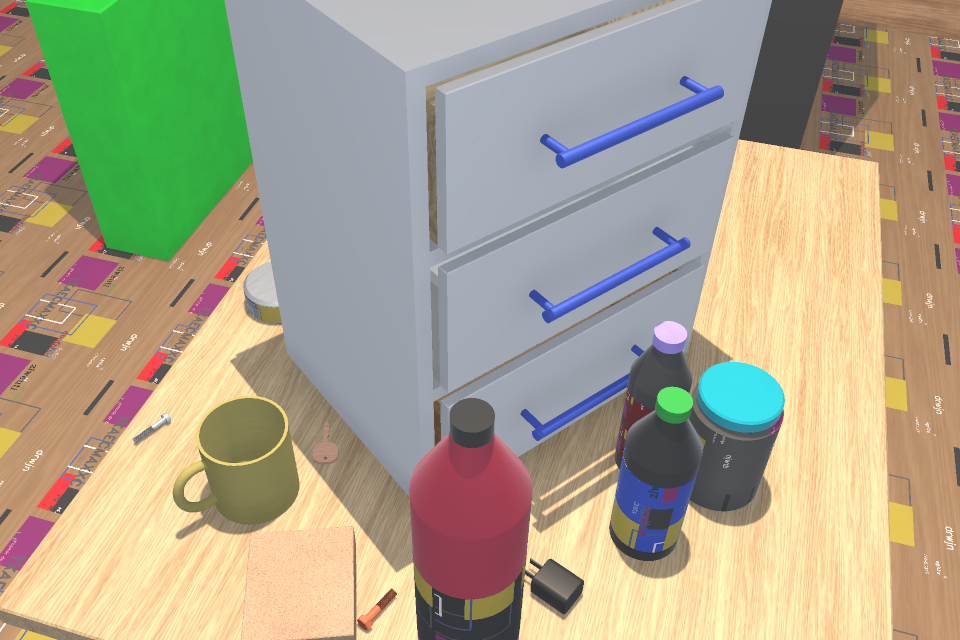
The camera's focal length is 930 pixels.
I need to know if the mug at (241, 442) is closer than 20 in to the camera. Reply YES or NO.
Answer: NO.
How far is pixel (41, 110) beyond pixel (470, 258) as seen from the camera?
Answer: About 76.1 in further away.
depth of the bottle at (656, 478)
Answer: 31.7 in or so.
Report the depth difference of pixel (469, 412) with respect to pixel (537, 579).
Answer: Roughly -9.2 in.
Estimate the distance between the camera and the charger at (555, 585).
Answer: Its depth is about 33.2 in.
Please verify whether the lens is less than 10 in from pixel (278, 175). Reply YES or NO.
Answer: NO.
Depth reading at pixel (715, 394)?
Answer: Its depth is about 34.1 in.
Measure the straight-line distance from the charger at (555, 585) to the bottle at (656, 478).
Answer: About 5.4 in, straight-line.
